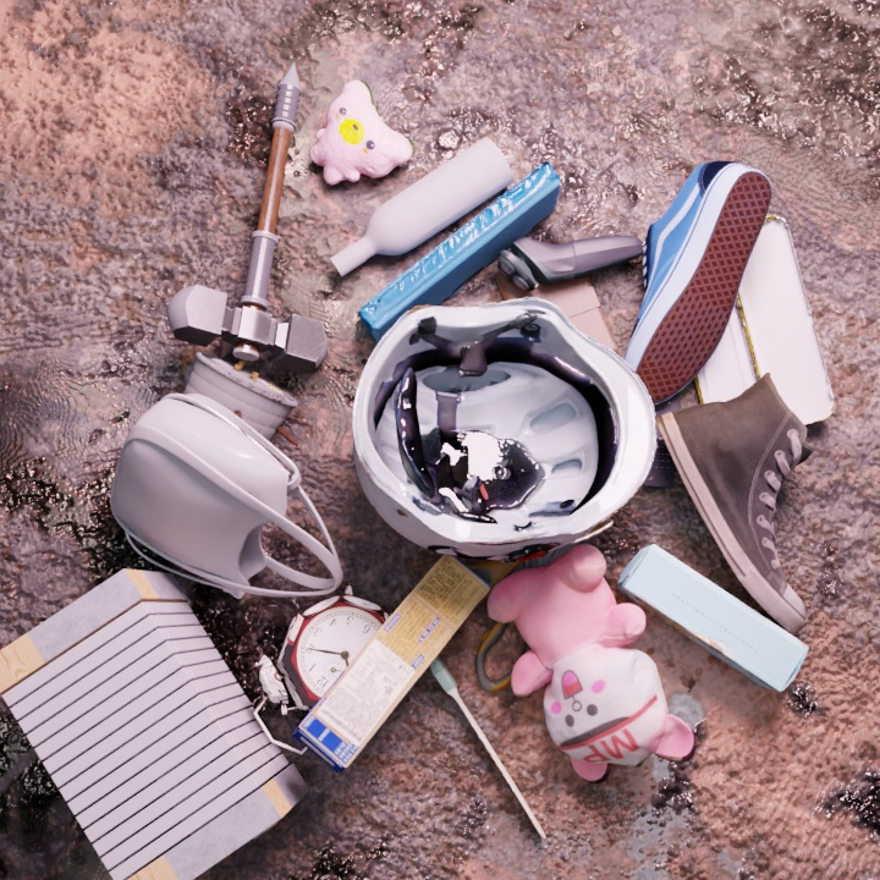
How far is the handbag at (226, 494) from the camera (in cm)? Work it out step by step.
Opposite edges: (133, 425), (335, 590)
Real size: about 23.8 cm
Size in pixels = sqrt((335 - 133)^2 + (590 - 425)^2) = 261 px
Focal length: about 1120 px
Distance from the camera = focal length * real size / size in pixels = 1120 * 23.8 / 261 = 102.1 cm
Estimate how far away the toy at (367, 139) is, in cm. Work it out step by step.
Opposite edges: (345, 84), (405, 164)
Real size: about 9.9 cm
Size in pixels = sqrt((405 - 345)^2 + (164 - 84)^2) = 100 px
Distance from the camera = focal length * real size / size in pixels = 1120 * 9.9 / 100 = 110.9 cm
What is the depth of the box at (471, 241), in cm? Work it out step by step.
Opposite edges: (368, 332), (559, 176)
Real size: about 23.8 cm
Size in pixels = sqrt((559 - 368)^2 + (332 - 176)^2) = 247 px
Distance from the camera = focal length * real size / size in pixels = 1120 * 23.8 / 247 = 107.9 cm
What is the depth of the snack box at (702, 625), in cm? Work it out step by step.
Opposite edges: (627, 563), (796, 675)
Real size: about 18.8 cm
Size in pixels = sqrt((796 - 627)^2 + (675 - 563)^2) = 203 px
Distance from the camera = focal length * real size / size in pixels = 1120 * 18.8 / 203 = 103.7 cm
